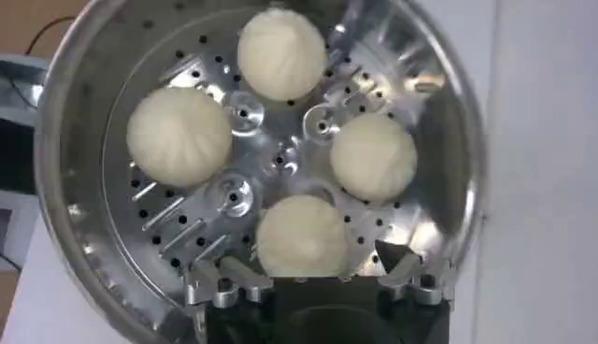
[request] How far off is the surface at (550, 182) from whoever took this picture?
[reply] about 42.2cm
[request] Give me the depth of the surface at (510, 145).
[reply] about 45.2cm
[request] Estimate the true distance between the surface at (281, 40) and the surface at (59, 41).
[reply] about 123.9cm
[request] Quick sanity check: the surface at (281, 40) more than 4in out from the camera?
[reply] yes
